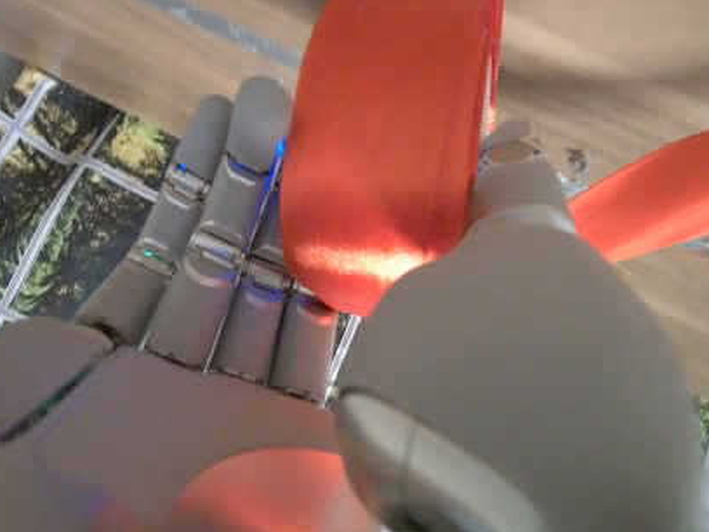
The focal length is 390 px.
Is the ribbon at [386, 138] more distant from the camera than 23 cm? Answer yes or no. -> No
Give the depth of the spot at pixel [649, 58] relative to the camera. Measure in cm. Reply in plain English. -> From the viewpoint of this photo, the spot at pixel [649, 58] is 17.1 cm away.
The spot at pixel [332, 214] further away than the spot at pixel [80, 212]? Answer yes or no. -> No
which one is more distant the spot at pixel [152, 2] or the spot at pixel [26, 296]
Reply in plain English. -> Checking the spot at pixel [152, 2] against the spot at pixel [26, 296], the farther from the camera turns out to be the spot at pixel [26, 296].
